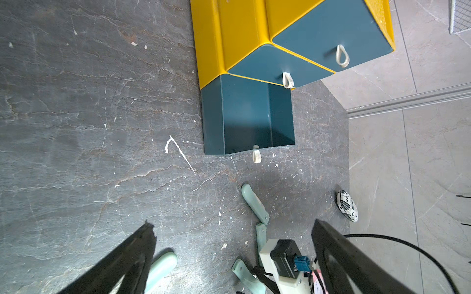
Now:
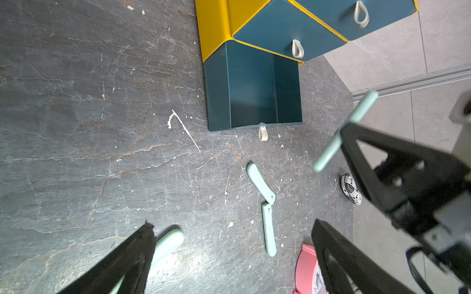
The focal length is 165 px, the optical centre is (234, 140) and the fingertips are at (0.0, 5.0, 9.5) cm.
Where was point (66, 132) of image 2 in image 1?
[69, 161]
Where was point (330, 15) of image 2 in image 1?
[315, 54]
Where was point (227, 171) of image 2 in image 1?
[221, 192]
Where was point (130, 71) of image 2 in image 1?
[131, 101]
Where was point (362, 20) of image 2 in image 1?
[343, 62]
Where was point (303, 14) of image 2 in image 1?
[290, 55]
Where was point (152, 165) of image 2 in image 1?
[149, 190]
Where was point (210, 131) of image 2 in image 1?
[205, 154]
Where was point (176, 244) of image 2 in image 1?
[169, 267]
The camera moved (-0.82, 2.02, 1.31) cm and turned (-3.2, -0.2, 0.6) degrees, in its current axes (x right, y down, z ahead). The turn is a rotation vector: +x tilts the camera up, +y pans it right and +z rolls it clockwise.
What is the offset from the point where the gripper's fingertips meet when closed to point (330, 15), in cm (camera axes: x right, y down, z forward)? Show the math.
Match in image 1: (315, 54)
Lens distortion: small, but non-square pixels can throw off triangulation
Estimated depth ≈ 18.6 cm
Right of the camera ≈ 10.8 cm
Down from the camera ≈ -13.2 cm
Offset = (right, down, depth) - fingertips = (10.8, -13.2, 18.6) - (0.0, 5.0, 9.5) = (10.8, -18.2, 9.1) cm
Between the fingers? no
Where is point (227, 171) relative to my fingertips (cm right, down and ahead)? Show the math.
Match in image 1: (221, 192)
Lens distortion: small, but non-square pixels can throw off triangulation
Estimated depth ≈ 27.8 cm
Right of the camera ≈ -1.3 cm
Down from the camera ≈ 4.8 cm
Offset = (right, down, depth) - fingertips = (-1.3, 4.8, 27.8) - (0.0, 5.0, 9.5) = (-1.3, -0.2, 18.3) cm
Between the fingers? no
